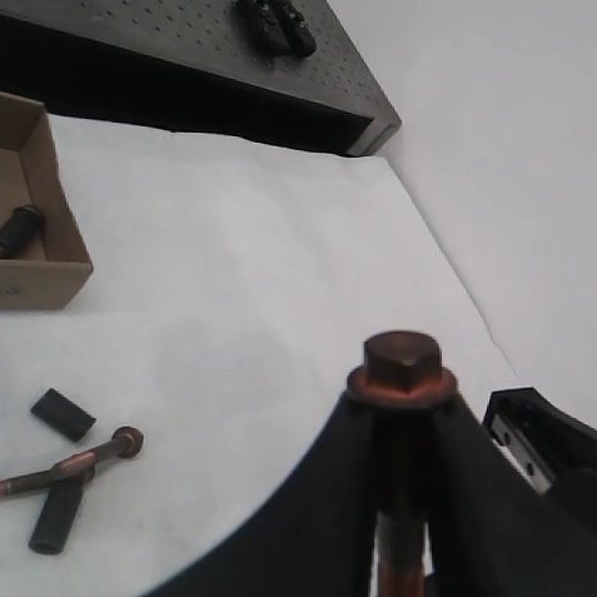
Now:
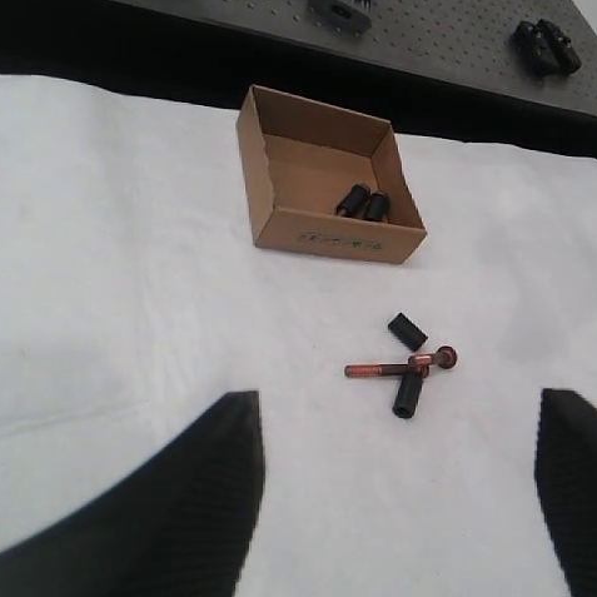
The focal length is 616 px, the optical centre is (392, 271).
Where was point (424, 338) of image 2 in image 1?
[90, 422]
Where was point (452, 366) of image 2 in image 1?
[135, 452]
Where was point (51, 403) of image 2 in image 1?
out of view
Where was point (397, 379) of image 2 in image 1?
[41, 494]
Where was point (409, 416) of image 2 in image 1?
[57, 551]
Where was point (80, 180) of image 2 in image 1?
out of view
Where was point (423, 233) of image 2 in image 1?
[88, 268]
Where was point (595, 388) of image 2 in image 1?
hidden
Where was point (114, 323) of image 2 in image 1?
out of view
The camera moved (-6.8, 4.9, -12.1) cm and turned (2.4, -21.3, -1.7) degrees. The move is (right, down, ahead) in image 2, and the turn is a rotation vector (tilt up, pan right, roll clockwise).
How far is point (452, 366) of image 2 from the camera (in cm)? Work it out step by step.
Match in image 1: (135, 452)
Lens distortion: small
Without the rotation = (135, 452) rotated by (-2.4, 21.3, 1.7) degrees = (371, 461)
Shift in y = 461 − 366 = 95 px
Pixels from centre = 461 − 271 = 190 px
Depth = (focal length × move down − pixels from centre × move ahead) ÷ shift = (616 × 4.9 − 190 × (-12.1)) ÷ 95 = (3018.4 − (-2299)) ÷ 95 = 5317.4 ÷ 95 = 56.0 cm
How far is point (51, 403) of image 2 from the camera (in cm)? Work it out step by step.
Match in image 1: out of view, so can't triangulate
Depth ≈ 39.8 cm
